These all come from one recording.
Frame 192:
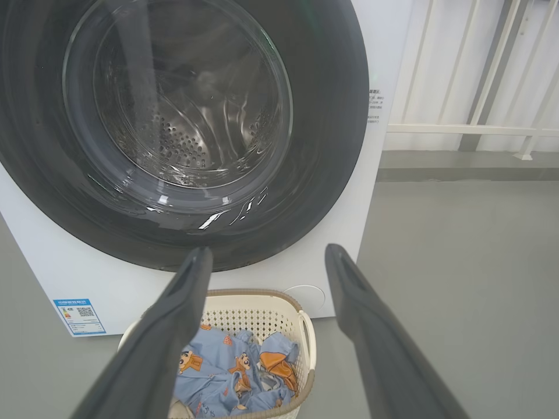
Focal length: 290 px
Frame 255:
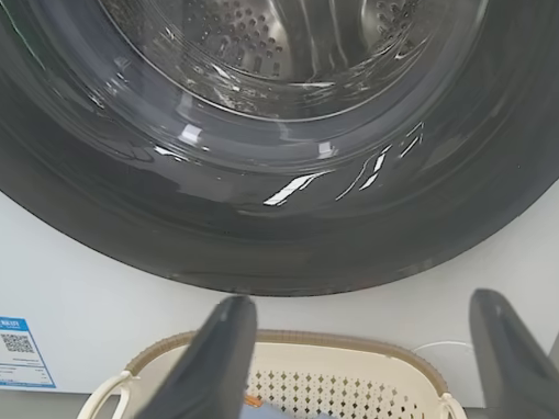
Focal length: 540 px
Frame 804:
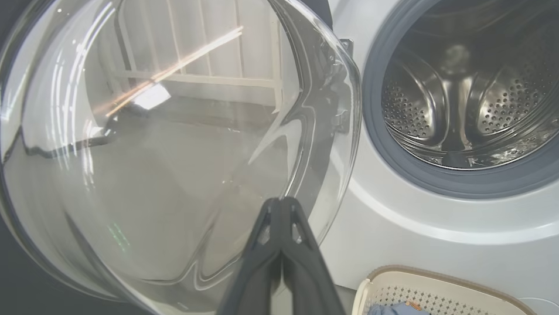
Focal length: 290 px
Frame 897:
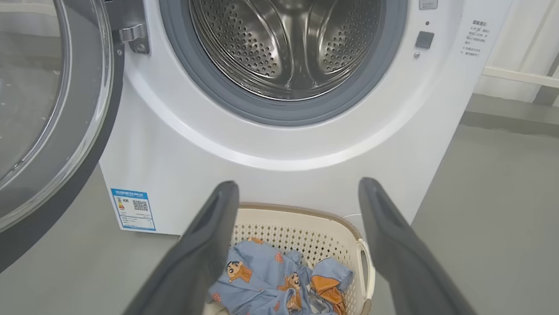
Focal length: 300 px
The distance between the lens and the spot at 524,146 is 111.7cm.
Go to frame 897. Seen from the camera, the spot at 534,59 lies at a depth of 119.4cm.
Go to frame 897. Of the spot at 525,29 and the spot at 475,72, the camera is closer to the spot at 475,72.
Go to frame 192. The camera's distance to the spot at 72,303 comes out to 51.7cm.
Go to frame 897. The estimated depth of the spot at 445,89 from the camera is 41.9cm.
